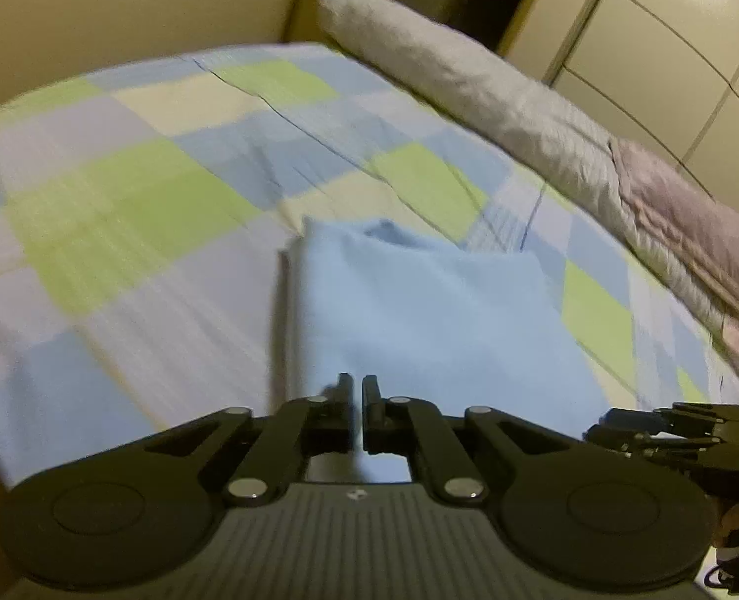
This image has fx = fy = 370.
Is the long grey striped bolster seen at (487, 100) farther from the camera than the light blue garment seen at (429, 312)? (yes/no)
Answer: yes
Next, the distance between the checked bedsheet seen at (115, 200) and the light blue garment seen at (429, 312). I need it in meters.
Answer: About 0.249 m.
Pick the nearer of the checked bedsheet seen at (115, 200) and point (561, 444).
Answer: Point (561, 444) is nearer.
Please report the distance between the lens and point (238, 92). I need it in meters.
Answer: I'd say 0.417 m.
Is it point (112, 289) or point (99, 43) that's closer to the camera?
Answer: The nearer one is point (112, 289).
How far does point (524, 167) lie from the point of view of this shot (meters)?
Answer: The depth is 0.648 m.
